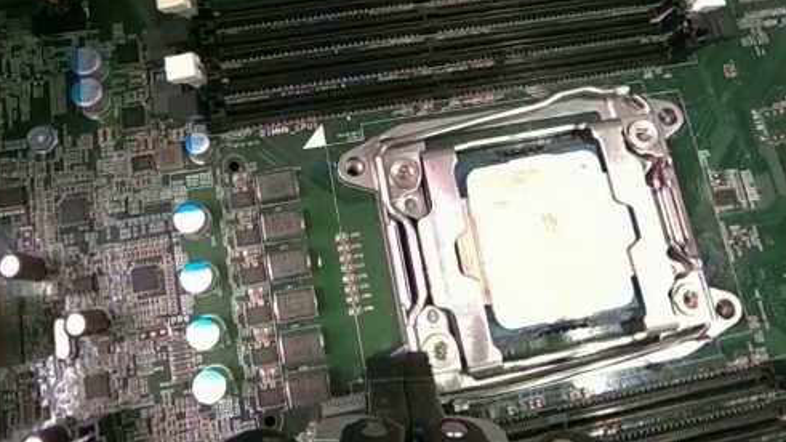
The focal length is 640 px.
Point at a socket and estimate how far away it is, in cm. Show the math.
Pixel: (545, 226)
Opposite edges: (393, 270), (686, 211)
Apparent size = √((686 − 393)² + (270 − 211)²) = 299 px
Physical size ≈ 8.3 cm
Distance = focal length × physical size ÷ apparent size = 640 × 8.3 ÷ 299 = 17.8 cm
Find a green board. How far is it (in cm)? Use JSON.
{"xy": [749, 168], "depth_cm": 18.6}
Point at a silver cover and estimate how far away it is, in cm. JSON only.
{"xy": [449, 234], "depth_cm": 16.7}
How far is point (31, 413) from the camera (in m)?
0.154
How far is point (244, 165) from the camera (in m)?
0.173
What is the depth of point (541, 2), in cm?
19.0
